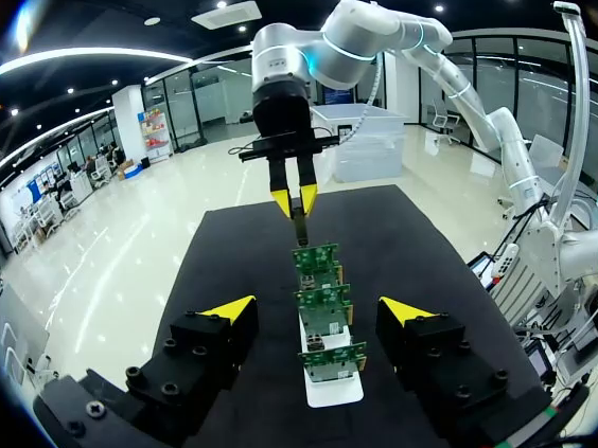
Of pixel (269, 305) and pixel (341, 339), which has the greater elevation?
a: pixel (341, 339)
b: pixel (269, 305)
a: pixel (341, 339)
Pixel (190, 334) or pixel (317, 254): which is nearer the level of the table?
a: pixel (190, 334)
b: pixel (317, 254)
b: pixel (317, 254)
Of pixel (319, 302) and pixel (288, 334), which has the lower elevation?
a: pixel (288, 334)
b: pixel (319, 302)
a: pixel (288, 334)
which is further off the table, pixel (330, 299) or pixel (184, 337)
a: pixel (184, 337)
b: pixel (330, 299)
a: pixel (184, 337)
